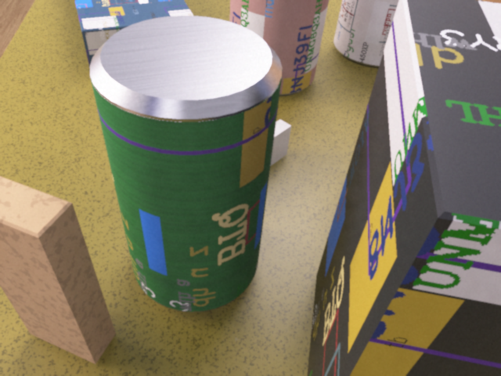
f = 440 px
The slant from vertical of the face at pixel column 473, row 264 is 0 degrees.
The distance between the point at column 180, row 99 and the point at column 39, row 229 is 2.3 inches.
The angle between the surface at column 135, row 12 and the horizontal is 0 degrees.
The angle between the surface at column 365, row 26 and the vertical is 0 degrees.
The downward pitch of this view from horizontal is 45 degrees.
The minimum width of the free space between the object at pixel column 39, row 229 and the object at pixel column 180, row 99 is 0.9 inches.
